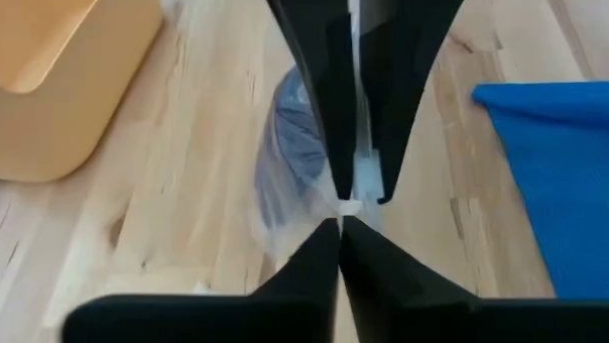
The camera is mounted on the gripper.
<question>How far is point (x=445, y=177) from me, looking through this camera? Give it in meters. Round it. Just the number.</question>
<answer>0.22</answer>
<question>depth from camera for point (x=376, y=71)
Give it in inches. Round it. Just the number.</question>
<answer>4</answer>
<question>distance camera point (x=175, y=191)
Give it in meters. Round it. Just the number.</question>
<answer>0.27</answer>
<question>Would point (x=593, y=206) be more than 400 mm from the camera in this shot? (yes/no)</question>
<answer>No.</answer>
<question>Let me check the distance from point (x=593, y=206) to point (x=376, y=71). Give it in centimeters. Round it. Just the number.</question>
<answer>19</answer>
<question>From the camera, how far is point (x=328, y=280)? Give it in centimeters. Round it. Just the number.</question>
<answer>6</answer>
